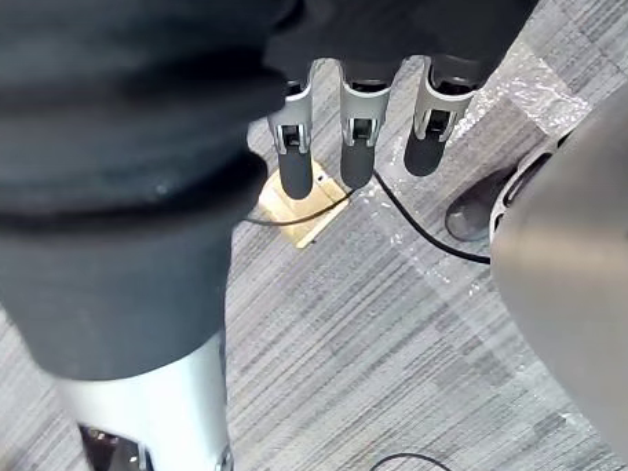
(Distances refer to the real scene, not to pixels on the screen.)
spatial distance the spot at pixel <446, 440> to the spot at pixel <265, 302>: 358 mm
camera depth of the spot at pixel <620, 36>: 509 mm
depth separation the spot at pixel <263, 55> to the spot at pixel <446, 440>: 582 mm
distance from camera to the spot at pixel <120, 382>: 65 mm
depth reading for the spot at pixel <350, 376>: 671 mm
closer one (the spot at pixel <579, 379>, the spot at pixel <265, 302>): the spot at pixel <579, 379>
